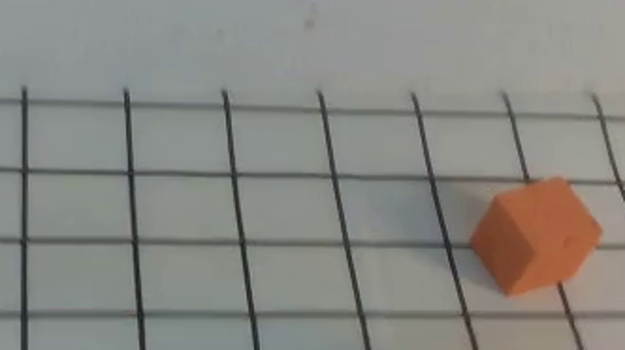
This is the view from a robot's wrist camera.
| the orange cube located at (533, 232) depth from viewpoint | 20.7 inches |
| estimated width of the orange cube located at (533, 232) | 2.1 inches |
